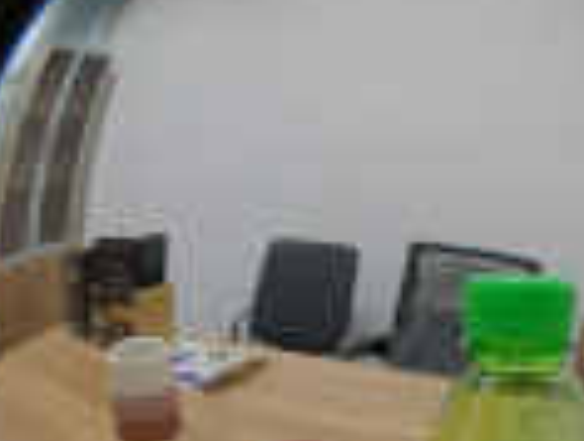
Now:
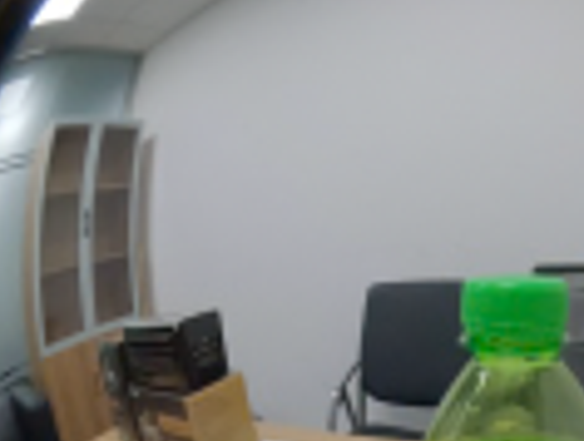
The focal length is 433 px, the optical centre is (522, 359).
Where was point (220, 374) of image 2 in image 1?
[158, 281]
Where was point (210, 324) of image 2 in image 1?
[159, 243]
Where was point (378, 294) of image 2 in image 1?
[278, 249]
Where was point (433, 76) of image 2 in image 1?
[366, 60]
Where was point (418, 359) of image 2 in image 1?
[301, 310]
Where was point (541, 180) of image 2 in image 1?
[437, 168]
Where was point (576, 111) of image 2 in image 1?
[482, 112]
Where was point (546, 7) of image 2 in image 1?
[484, 13]
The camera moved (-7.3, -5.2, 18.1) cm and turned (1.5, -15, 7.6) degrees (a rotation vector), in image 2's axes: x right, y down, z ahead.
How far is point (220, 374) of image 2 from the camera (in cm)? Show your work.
Same point in image 1: (158, 281)
Lens distortion: too large to triangulate
Depth ≈ 37.2 cm
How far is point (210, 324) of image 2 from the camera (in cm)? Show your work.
Same point in image 1: (159, 243)
Lens distortion: too large to triangulate
Depth ≈ 35.4 cm
